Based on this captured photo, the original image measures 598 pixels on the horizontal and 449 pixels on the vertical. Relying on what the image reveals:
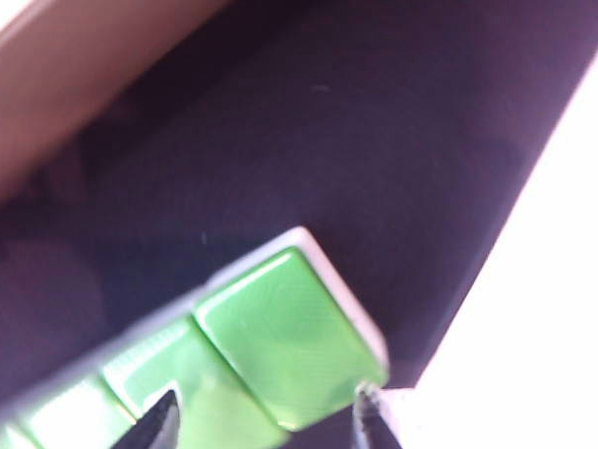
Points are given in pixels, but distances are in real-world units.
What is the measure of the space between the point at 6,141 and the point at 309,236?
0.250 ft

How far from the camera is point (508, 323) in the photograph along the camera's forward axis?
0.13 m

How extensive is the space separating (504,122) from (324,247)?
0.190 feet

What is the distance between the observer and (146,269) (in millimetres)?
139

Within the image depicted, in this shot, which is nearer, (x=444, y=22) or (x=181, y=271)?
(x=444, y=22)

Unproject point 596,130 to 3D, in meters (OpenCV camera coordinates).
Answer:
(0.075, -0.024, 0.112)

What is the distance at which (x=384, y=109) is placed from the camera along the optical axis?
116mm

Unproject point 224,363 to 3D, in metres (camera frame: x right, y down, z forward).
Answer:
(-0.020, 0.037, 0.118)

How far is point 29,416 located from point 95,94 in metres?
0.09

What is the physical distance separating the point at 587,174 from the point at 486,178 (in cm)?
2.5

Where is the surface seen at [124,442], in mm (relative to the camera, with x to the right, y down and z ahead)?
(-31, 38, 79)

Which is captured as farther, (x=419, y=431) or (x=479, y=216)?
(x=419, y=431)

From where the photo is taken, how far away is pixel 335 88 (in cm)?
11.6

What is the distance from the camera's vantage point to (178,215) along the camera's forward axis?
5.20 inches

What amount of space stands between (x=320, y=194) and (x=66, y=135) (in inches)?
2.79

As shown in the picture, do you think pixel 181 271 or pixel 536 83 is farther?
pixel 181 271

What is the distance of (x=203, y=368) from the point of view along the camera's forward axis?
0.391 ft

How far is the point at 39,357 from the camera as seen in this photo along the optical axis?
0.508ft

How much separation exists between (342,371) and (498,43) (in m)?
0.09

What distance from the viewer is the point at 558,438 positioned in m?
0.14

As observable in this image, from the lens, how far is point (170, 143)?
0.412 ft
